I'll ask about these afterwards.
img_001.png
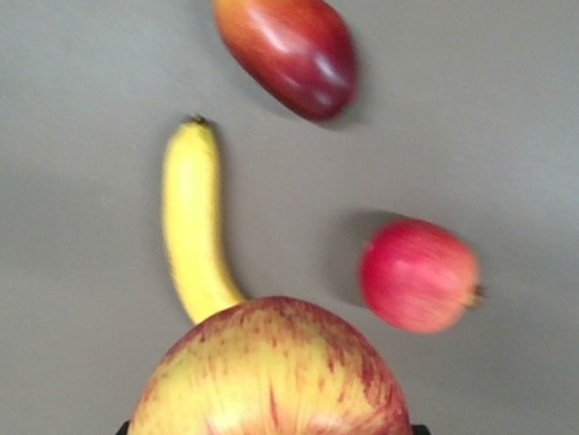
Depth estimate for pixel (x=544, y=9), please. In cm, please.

39

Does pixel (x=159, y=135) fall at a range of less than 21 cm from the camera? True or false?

False

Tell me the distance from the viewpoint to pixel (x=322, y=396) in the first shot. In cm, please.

12

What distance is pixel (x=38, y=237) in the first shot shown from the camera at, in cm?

43

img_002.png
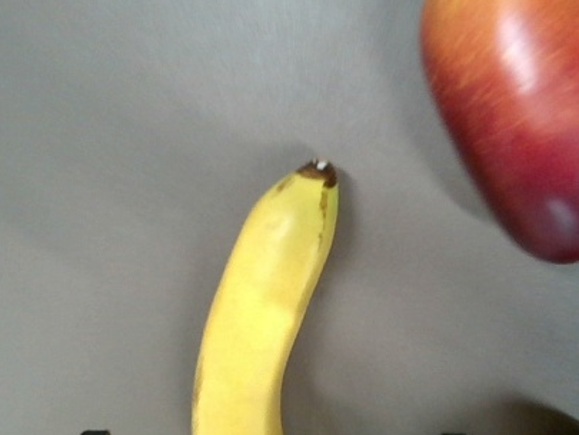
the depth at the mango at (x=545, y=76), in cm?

17

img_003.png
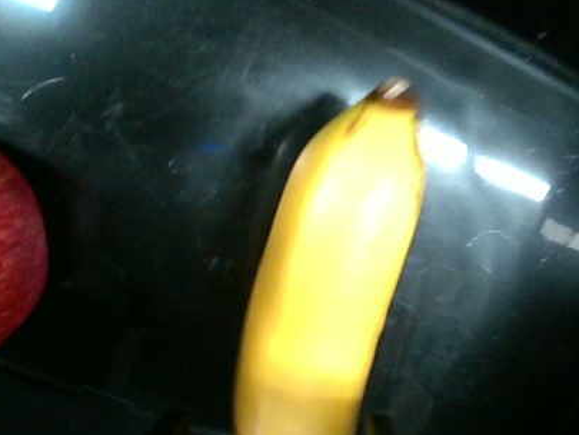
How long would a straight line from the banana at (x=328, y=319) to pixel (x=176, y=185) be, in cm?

7

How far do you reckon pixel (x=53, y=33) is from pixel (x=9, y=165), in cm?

5

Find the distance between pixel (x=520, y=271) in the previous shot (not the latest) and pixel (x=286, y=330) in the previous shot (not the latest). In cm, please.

10

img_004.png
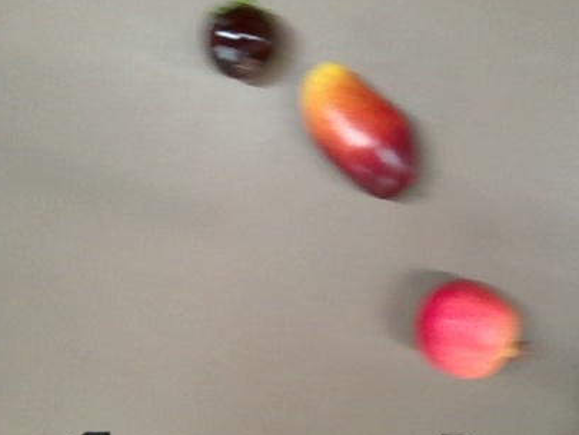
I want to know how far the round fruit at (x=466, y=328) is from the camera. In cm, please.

41

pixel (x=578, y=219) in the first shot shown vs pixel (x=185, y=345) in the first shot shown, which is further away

pixel (x=578, y=219) in the first shot shown

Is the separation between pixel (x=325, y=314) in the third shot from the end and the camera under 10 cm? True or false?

False

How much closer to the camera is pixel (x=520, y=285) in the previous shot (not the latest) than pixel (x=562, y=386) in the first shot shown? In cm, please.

23

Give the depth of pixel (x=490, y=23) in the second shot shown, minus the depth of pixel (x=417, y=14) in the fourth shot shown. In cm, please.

-29

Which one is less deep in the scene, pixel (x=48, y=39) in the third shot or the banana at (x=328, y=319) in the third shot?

banana at (x=328, y=319) in the third shot

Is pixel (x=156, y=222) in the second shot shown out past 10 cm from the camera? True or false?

True

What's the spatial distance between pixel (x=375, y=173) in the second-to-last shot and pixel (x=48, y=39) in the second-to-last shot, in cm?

11

